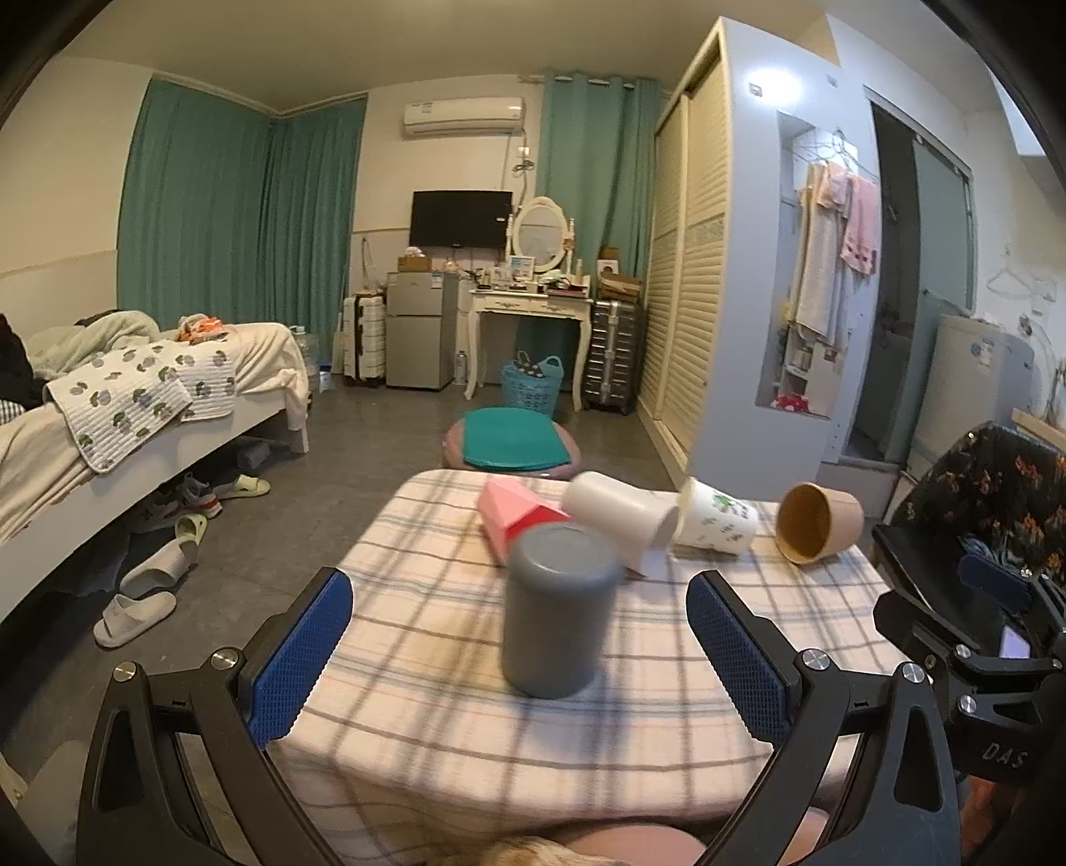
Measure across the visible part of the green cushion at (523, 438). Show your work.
Actual size ≈ 18.6 cm
Opposite edges: (463, 438), (559, 438)
Size in the image = 559 - 463 = 96 px
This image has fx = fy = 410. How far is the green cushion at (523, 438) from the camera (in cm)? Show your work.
Depth = focal length × actual size / size in the image = 410 × 18.6 / 96 = 79.4 cm
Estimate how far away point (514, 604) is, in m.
0.222
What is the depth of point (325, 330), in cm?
311.0
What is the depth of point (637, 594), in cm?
33.7
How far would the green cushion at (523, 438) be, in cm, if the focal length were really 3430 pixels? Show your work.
Depth = focal length × actual size / size in the image = 3430 × 18.6 / 96 = 664.6 cm
